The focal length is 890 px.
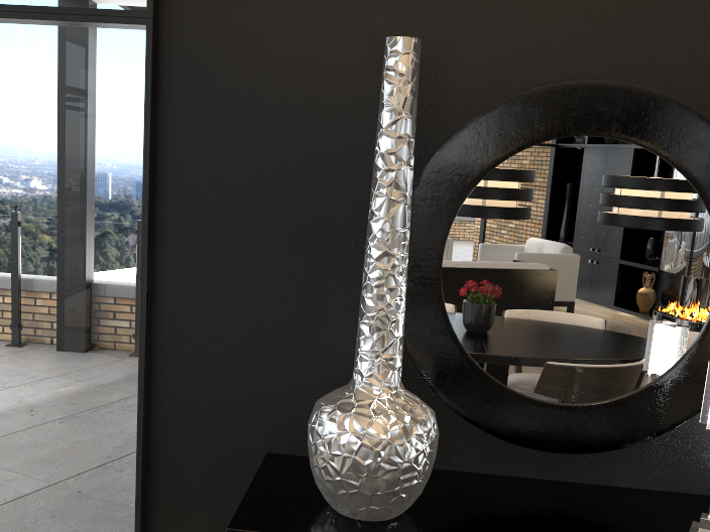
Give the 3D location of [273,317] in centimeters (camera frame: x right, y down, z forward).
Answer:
(-25, 16, 268)

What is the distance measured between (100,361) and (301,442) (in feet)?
2.22

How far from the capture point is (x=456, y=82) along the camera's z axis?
8.43ft

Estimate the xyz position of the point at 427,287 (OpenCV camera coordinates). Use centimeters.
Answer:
(21, 6, 261)

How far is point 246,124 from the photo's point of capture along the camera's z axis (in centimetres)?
263

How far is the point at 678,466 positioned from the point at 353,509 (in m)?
1.05

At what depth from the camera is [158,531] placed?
2790 mm

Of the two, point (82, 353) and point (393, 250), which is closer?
point (393, 250)

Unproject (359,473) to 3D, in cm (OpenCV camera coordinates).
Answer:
(1, 51, 217)

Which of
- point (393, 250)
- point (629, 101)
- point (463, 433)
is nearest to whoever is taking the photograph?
point (393, 250)

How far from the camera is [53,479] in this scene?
279 centimetres

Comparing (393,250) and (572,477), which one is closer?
(393,250)

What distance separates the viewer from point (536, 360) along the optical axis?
2.63m

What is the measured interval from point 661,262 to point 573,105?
1.67 ft

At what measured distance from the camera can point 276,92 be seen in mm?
2607

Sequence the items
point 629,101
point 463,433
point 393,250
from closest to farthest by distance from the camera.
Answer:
1. point 393,250
2. point 629,101
3. point 463,433

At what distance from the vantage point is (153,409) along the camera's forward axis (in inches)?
108

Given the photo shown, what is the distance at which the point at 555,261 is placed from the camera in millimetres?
2592

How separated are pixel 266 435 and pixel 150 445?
376mm

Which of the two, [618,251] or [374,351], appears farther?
[618,251]

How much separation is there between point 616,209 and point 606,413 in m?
0.59

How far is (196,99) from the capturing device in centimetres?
263

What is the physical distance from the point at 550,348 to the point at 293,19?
120 cm
